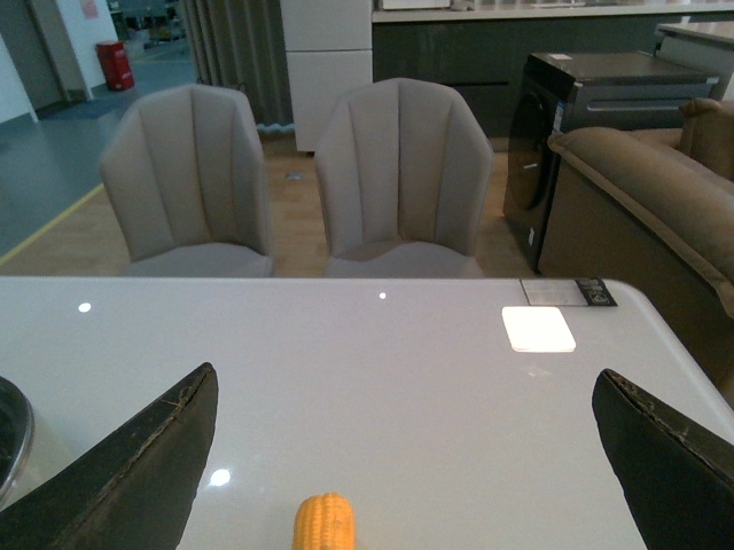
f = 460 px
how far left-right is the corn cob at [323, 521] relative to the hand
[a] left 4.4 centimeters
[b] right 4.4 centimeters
[a]
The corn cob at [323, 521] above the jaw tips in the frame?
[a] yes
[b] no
[b]
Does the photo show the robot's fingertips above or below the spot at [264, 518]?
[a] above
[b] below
[a]
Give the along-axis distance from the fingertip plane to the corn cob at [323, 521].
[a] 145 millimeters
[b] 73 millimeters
[a]
